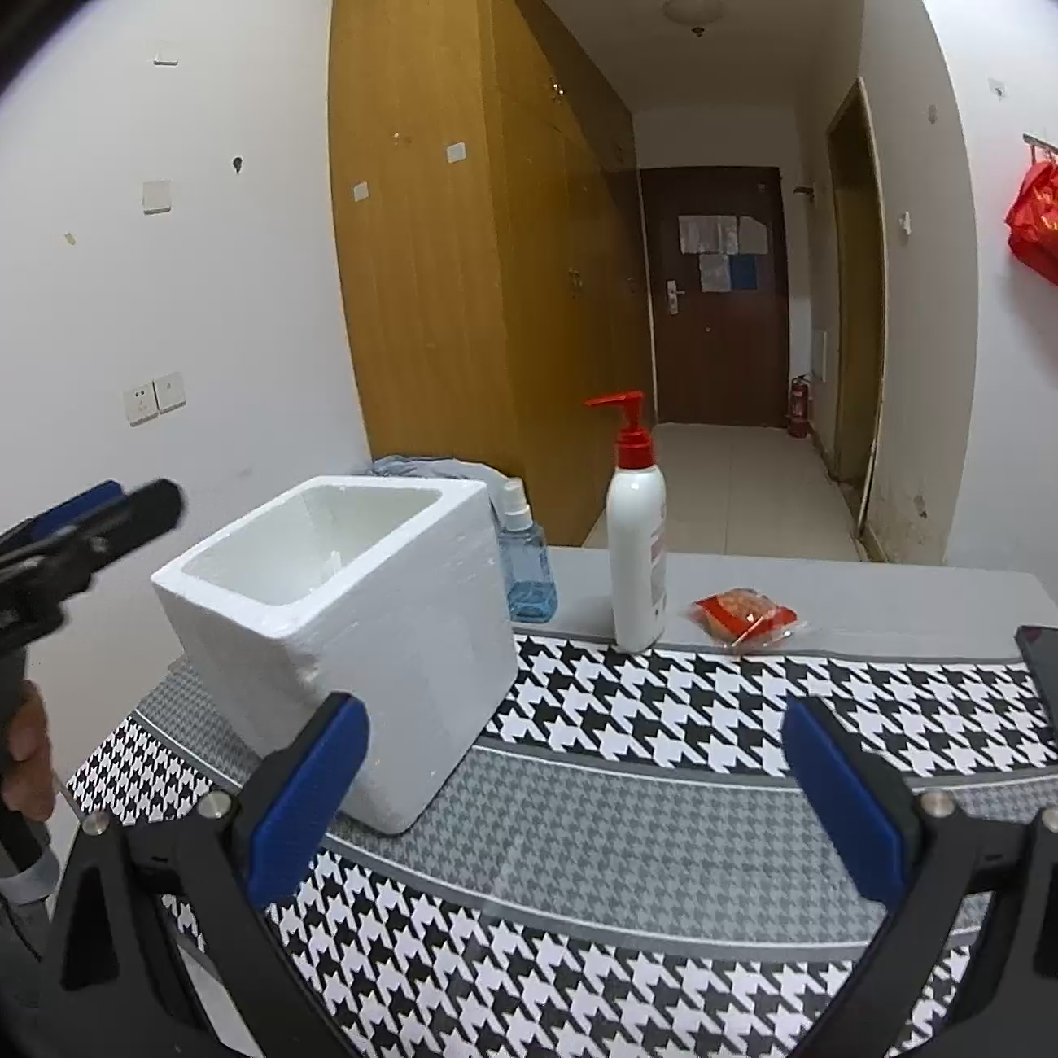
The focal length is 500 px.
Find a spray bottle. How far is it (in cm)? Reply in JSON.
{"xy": [634, 504], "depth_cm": 34.1}
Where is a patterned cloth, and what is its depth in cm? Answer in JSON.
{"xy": [502, 927], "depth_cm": 20.5}
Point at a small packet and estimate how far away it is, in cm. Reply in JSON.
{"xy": [742, 618], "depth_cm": 38.5}
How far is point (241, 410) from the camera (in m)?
1.090
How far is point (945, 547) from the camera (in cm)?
110.7
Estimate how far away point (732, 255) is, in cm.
303.0
